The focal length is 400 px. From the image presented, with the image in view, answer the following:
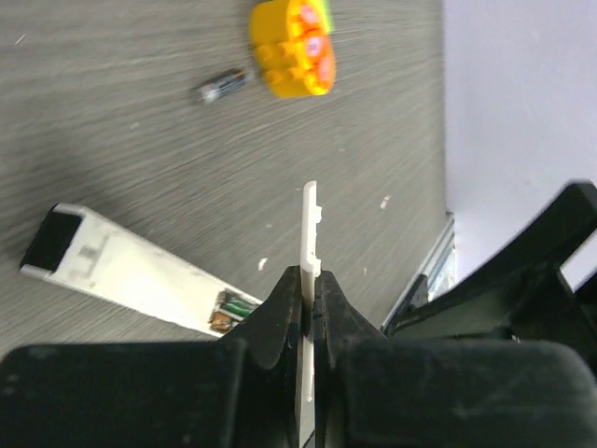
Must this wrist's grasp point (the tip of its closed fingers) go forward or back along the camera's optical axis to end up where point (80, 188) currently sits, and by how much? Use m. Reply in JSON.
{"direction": "forward", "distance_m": 0.029}

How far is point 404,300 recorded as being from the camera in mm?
570

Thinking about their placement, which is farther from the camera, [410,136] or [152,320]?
[410,136]

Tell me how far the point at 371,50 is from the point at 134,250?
335 millimetres

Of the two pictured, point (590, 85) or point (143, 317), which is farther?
point (590, 85)

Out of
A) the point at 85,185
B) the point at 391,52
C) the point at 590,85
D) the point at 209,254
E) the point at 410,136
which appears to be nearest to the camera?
the point at 85,185

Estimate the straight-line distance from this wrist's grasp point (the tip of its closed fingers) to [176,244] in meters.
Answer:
0.103

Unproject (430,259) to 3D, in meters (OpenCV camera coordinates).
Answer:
(0.224, 0.059, 0.675)

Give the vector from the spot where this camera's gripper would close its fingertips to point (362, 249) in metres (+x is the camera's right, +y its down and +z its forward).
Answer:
(0.067, 0.009, 0.287)

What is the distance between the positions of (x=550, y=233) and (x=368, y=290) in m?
0.287

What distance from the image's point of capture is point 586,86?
1.887 feet

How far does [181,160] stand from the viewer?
0.730 feet

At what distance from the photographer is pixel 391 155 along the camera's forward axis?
18.96 inches

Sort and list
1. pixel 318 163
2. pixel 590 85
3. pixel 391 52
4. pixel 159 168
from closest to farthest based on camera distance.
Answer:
pixel 159 168 < pixel 318 163 < pixel 391 52 < pixel 590 85

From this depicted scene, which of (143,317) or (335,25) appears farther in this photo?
(335,25)

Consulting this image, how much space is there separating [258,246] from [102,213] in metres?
0.118

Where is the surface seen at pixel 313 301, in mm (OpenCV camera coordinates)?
(4, 21, 106)

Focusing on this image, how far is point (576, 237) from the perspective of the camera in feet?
0.577

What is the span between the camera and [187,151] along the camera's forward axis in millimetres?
225

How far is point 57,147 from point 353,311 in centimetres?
14.3

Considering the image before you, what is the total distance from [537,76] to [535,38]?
5.4 cm

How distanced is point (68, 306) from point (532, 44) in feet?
2.237

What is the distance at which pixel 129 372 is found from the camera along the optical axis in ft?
0.109

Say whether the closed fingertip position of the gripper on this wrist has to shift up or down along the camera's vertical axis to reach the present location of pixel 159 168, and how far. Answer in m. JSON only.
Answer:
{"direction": "up", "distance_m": 0.047}

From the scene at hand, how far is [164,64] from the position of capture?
20.7 cm

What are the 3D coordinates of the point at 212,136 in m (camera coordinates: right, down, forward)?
(-0.051, -0.051, 0.239)

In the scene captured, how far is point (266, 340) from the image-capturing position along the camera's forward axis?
0.081m
